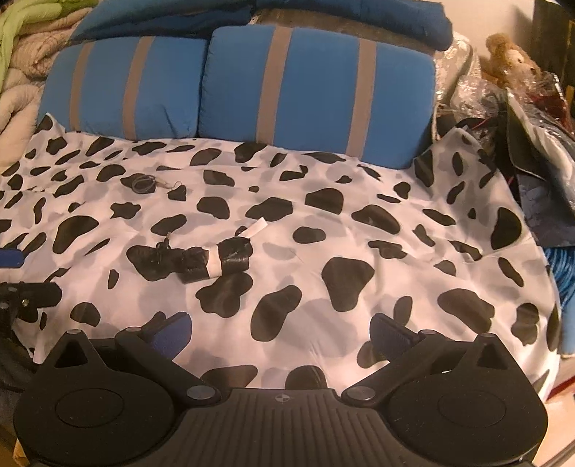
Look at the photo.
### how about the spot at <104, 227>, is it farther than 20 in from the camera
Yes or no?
No

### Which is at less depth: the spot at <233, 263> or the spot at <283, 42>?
The spot at <233, 263>

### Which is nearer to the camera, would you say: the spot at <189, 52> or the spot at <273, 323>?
The spot at <273, 323>

